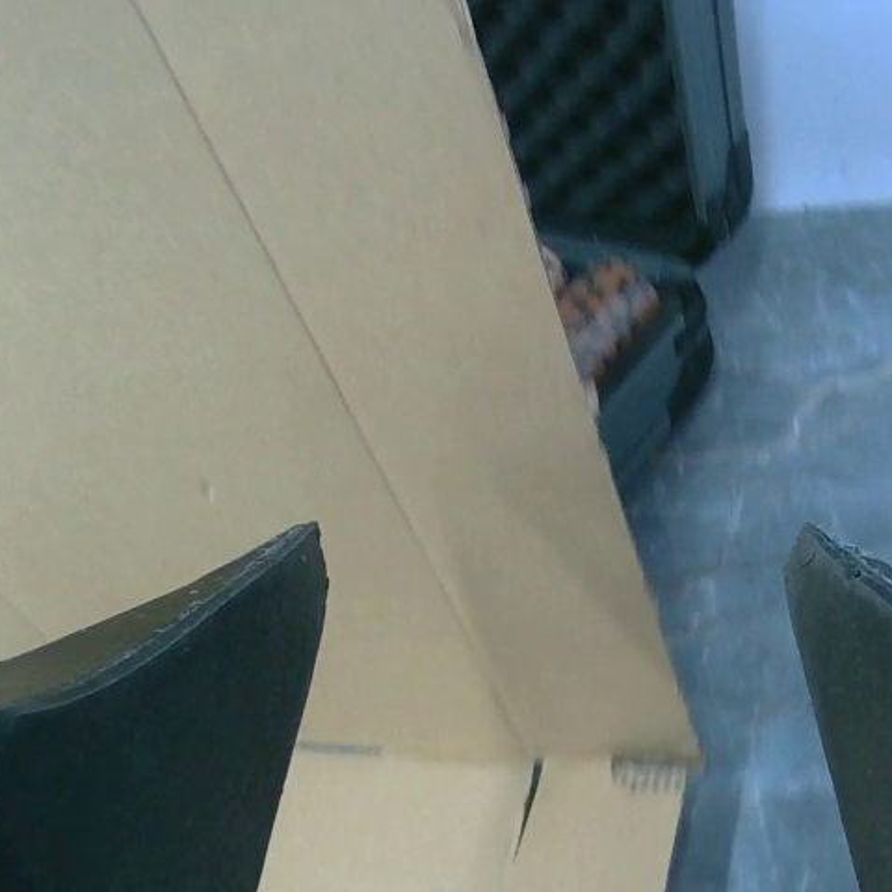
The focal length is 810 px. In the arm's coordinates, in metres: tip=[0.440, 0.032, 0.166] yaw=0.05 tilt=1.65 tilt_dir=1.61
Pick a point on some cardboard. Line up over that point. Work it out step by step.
Cardboard: pixel (170, 329)
Going straight down, the gripper lands at: (669, 810)
Gap right in the picture ≈ -0.089 m
Gap up in the picture ≈ 0.062 m
Picture right, in the arm's axes = (cos(yaw), sin(yaw)) = (cos(0.05), sin(0.05)) = (0.999, 0.050)
Picture up, in the arm's axes = (-sin(yaw), cos(yaw)) = (-0.050, 0.999)
Move = gap right × picture right + gap up × picture up = -0.089 × (0.999, 0.050) + 0.062 × (-0.050, 0.999) = (-0.092, 0.057) m
Goal = tip + move = (0.440, 0.032) + (-0.092, 0.057) = (0.348, 0.089) m
Length of the move = √((-0.092)² + 0.057²) = 0.108 m
Lined up already (within 0.02 m)? 0.108 ≥ 0.02, so no
